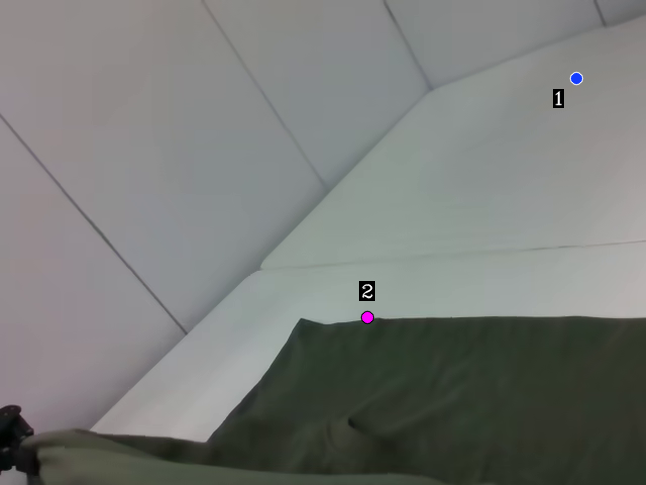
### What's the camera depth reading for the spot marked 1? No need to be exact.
approx. 92 cm

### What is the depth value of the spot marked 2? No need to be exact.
approx. 69 cm

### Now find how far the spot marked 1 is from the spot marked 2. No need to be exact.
approx. 52 cm

